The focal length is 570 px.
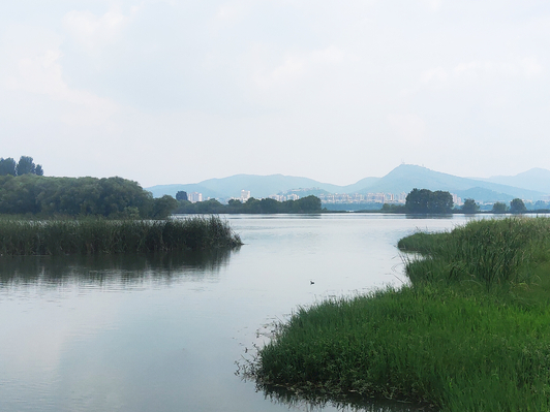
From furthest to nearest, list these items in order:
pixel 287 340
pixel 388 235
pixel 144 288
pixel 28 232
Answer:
pixel 388 235 > pixel 28 232 > pixel 144 288 > pixel 287 340

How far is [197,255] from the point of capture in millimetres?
31537

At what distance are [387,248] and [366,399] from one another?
28.5m

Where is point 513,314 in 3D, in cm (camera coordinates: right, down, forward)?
(407, 186, 945)

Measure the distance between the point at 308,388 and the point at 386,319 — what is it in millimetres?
2011

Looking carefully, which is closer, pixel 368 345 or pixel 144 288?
pixel 368 345

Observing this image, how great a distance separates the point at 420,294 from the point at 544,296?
256 cm

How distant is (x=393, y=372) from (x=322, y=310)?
330cm

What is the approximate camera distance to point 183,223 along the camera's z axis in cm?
3402

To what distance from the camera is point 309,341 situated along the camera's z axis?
960cm

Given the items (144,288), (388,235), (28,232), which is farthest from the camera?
(388,235)

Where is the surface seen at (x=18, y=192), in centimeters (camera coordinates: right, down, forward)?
(-3135, -167, 7293)

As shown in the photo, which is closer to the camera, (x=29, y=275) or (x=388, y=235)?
(x=29, y=275)

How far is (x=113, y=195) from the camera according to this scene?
68.7 meters

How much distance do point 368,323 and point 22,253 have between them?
24.4 metres

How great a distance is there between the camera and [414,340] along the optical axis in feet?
28.6

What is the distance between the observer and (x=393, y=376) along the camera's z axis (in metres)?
8.12

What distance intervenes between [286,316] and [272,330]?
1.66 m

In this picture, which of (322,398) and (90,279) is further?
(90,279)

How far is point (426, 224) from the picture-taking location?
68.9 metres

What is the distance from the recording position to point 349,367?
8.61 m

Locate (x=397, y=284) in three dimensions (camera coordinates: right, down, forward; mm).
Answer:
(3782, 2417, 17260)

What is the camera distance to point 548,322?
9.03 metres
